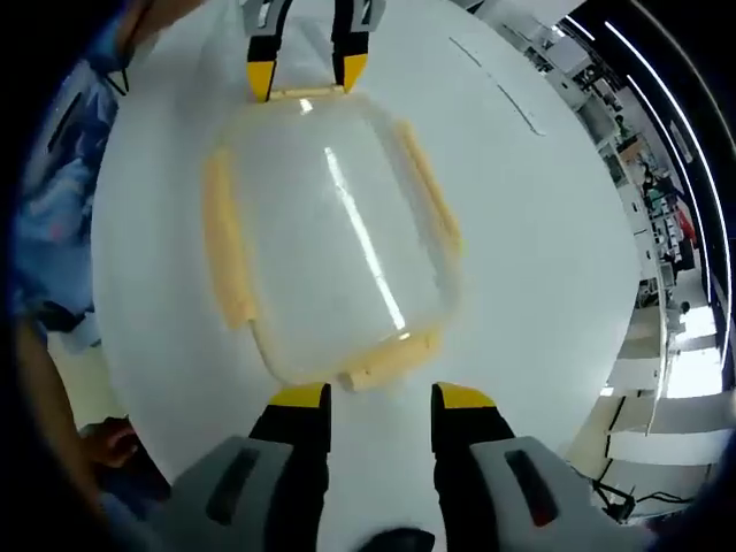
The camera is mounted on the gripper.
Farther one, the point at 308,142 or the point at 340,408?
Answer: The point at 308,142
Farther one, the point at 524,401 or the point at 380,315?
Answer: The point at 524,401
Farther one, the point at 455,366 or the point at 391,83?
Answer: The point at 391,83
Estimate how far from the lens the box near 334,219 is.
Answer: 14.8 cm
Depth of the point at 240,185 from the viewer?
Answer: 13.0 cm
Measure the straight-line distance from the box near 334,219 to the point at 340,408.
Answer: 11.6 cm
